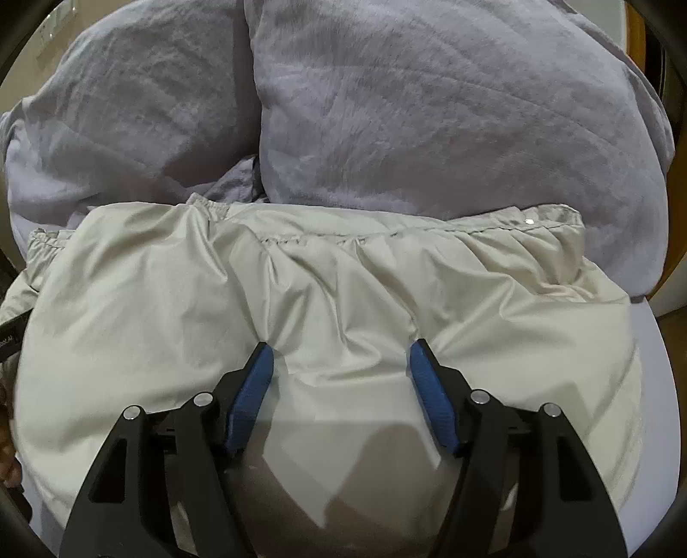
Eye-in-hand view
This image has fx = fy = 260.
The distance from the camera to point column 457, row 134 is 13.4 cm.
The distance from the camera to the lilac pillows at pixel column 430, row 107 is 12.8 cm.
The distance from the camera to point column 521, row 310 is 11.3 cm.
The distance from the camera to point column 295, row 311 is 12.7 cm.
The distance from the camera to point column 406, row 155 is 15.4 cm.
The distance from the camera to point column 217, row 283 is 12.4 cm.
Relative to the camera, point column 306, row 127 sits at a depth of 16.9 cm.
